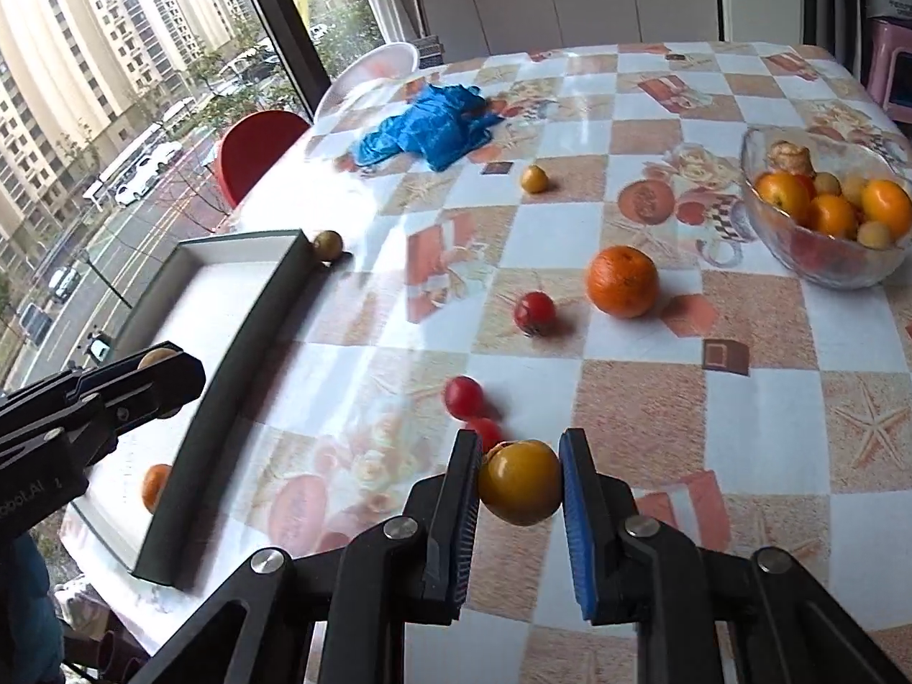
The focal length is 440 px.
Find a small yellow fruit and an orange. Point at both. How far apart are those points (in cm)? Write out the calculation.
Small yellow fruit: pixel (534, 180), depth ≈ 31.5 cm
Orange: pixel (622, 285), depth ≈ 21.5 cm
Gap across the image ≈ 9.8 cm
Depth gap = 31.5 - 21.5 = 10.0 cm
Total distance = √(gap across the image² + depth gap²) = √(9.8² + 10.0²) = 14.0 cm
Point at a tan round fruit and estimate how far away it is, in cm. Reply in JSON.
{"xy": [326, 245], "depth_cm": 32.0}
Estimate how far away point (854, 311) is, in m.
0.20
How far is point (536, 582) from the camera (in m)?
0.17
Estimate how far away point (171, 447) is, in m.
0.25
